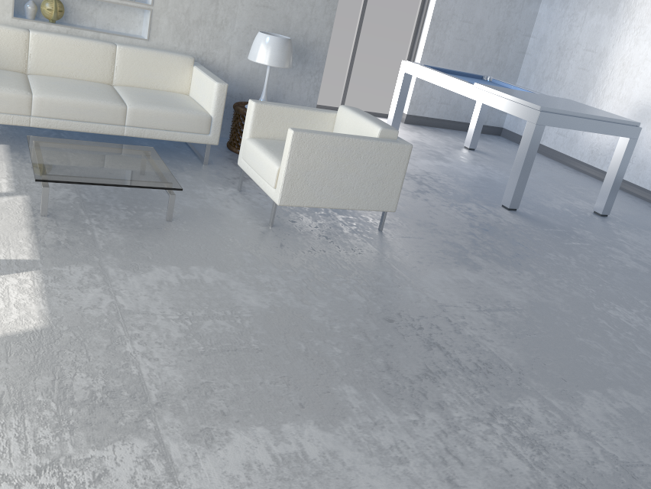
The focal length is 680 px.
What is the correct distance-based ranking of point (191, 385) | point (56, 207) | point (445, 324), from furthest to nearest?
point (56, 207)
point (445, 324)
point (191, 385)

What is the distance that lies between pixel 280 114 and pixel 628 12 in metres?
4.94

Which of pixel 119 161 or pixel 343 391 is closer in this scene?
pixel 343 391

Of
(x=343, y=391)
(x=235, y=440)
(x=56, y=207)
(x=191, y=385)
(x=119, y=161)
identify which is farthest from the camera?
(x=119, y=161)

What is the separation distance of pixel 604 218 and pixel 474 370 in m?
3.64

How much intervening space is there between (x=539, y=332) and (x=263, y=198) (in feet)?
6.37

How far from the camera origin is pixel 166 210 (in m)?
3.83

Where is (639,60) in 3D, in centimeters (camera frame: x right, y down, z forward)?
(334, -196, 716)

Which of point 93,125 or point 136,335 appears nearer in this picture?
point 136,335

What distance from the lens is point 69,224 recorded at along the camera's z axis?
3.37m

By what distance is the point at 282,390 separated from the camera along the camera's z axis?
243cm

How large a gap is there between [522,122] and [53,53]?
597 cm

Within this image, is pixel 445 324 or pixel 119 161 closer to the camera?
pixel 445 324

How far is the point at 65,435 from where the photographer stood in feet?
6.51

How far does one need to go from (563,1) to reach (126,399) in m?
7.68

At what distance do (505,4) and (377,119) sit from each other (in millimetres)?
4926

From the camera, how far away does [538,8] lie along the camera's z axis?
844 cm

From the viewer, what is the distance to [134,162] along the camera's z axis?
153 inches

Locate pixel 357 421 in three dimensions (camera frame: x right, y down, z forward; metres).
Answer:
(0.11, 0.61, 2.36)

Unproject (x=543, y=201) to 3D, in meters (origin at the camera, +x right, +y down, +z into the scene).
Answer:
(1.95, -0.38, 6.02)

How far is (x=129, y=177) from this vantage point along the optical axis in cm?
363

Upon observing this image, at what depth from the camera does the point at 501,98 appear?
5555 millimetres

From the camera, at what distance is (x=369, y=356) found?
9.14ft
